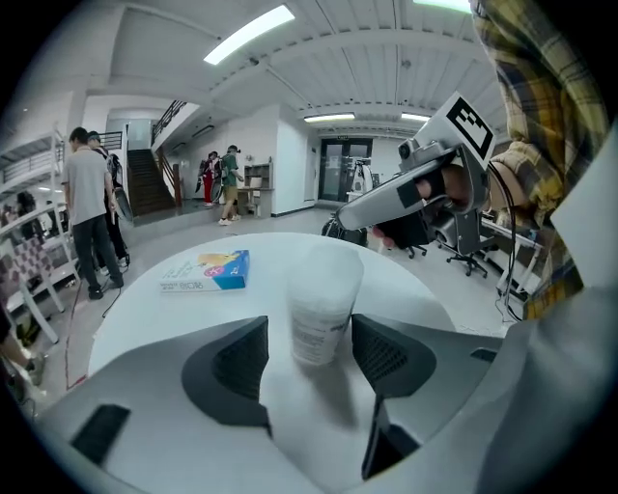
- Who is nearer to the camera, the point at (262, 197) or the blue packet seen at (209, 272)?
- the blue packet seen at (209, 272)
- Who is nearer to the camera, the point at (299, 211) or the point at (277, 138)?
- the point at (277, 138)
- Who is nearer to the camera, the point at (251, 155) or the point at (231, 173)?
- the point at (231, 173)
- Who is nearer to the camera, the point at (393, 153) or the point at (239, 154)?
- the point at (239, 154)
